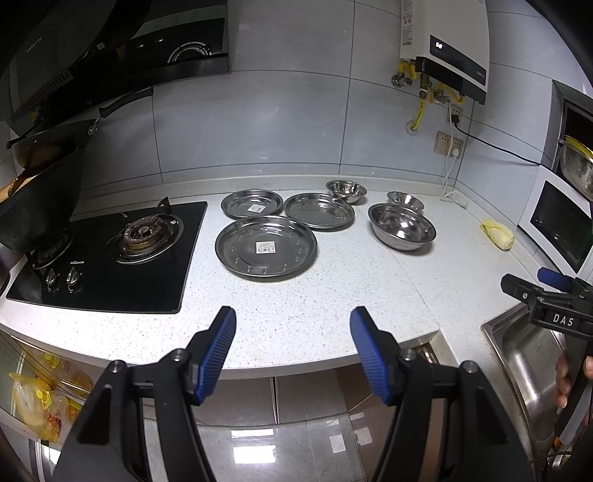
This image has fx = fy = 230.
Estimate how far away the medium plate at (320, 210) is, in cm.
62.8
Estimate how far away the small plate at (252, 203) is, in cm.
63.4
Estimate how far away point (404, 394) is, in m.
0.06
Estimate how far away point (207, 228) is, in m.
0.53
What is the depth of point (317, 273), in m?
0.43
